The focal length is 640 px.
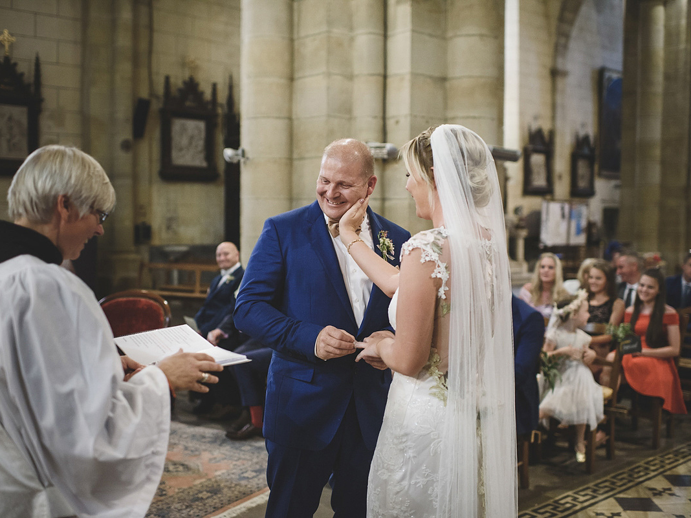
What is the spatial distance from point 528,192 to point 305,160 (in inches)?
337

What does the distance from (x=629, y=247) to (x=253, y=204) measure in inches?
277

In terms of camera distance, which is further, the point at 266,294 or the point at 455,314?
the point at 266,294

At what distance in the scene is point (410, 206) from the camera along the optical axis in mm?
4935

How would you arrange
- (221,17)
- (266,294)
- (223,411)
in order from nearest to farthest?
(266,294) → (223,411) → (221,17)

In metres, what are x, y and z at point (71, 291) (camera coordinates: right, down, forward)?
(-0.61, 0.07, 1.42)

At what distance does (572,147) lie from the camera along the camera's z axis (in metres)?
13.8

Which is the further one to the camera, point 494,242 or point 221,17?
point 221,17

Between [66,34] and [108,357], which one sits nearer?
[108,357]

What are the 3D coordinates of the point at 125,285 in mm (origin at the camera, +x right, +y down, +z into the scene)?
(-3301, 397, 9562)

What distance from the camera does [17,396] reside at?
1397 mm

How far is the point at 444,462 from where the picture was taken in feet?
6.34

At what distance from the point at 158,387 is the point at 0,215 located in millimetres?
8157

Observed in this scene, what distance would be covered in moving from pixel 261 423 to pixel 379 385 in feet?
8.54

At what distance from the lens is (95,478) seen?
146cm

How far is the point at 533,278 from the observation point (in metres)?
5.16

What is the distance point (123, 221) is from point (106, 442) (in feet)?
28.1

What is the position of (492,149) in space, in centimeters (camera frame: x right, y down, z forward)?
(107, -80, 469)

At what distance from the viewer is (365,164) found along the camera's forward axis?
7.63ft

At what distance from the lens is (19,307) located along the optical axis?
1.38m

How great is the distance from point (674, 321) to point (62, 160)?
480 cm

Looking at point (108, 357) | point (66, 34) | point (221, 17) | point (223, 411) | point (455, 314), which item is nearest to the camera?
point (108, 357)

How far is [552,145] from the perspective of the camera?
13.2 metres
